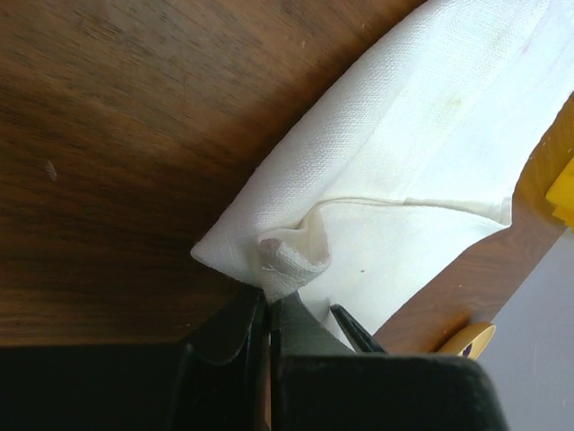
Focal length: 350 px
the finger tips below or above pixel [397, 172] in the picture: below
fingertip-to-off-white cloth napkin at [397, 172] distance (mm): 89
